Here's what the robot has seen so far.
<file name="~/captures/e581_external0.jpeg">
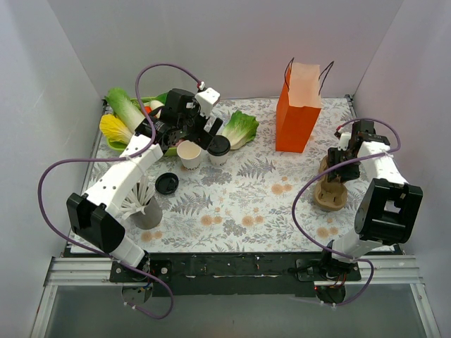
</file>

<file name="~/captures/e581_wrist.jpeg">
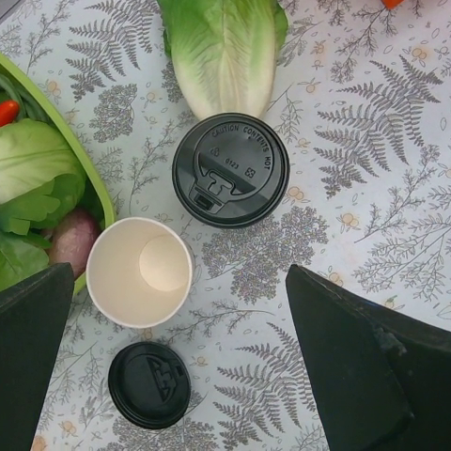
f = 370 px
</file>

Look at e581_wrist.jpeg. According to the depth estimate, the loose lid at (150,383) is 395 mm from the camera.
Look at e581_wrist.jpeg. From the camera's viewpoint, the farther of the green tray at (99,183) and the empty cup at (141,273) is the empty cup.
